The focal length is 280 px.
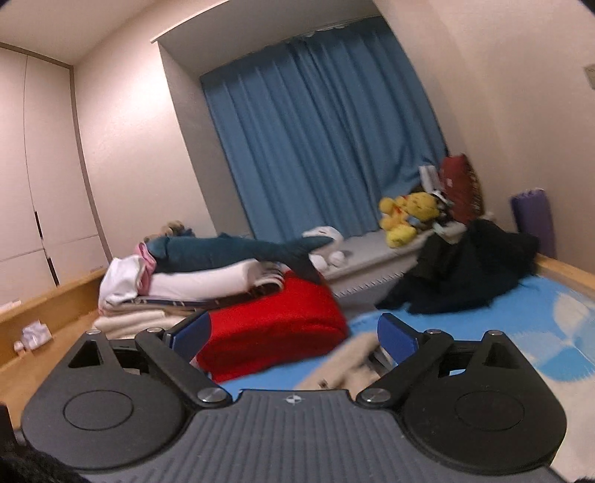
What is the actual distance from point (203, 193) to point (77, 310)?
3.204ft

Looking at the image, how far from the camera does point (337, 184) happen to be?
2050 mm

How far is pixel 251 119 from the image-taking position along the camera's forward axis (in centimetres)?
201.3

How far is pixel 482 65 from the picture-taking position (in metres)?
1.026

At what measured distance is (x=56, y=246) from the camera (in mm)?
1141

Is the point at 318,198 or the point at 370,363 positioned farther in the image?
the point at 318,198

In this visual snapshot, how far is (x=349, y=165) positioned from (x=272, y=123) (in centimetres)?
68.0

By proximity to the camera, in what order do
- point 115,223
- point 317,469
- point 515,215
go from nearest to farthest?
point 317,469, point 515,215, point 115,223

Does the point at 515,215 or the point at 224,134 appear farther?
the point at 224,134

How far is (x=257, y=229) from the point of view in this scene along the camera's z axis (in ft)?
6.979

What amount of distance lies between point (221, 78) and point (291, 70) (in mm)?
594

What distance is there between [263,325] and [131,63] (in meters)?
1.858

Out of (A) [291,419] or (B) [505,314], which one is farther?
(B) [505,314]

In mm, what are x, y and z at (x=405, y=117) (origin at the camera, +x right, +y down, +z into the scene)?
(868, -1052, 1919)

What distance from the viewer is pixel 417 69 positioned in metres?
1.382

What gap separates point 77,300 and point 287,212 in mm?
1568

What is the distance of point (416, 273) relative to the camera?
1.071m

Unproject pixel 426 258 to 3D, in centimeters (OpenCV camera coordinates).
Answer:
(54.6, 3.6, 108.7)

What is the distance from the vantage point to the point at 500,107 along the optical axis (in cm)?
107.3

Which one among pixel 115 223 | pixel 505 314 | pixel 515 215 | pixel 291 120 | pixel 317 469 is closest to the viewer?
pixel 317 469

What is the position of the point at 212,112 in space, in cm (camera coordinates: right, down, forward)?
(-68.2, -112.4, 200.5)

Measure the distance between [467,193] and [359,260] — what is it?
70.9 centimetres

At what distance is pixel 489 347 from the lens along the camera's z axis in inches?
2.85
